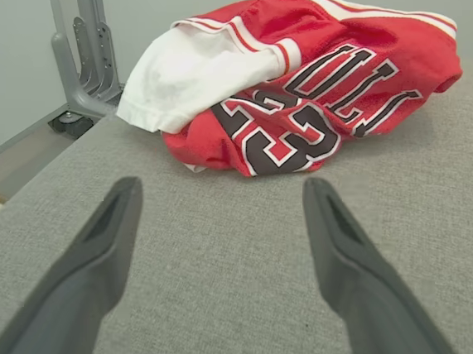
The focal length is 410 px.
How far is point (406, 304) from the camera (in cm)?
6.8
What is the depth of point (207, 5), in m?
0.862
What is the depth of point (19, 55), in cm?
81.4
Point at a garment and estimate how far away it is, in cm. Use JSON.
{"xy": [292, 72], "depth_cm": 28.1}
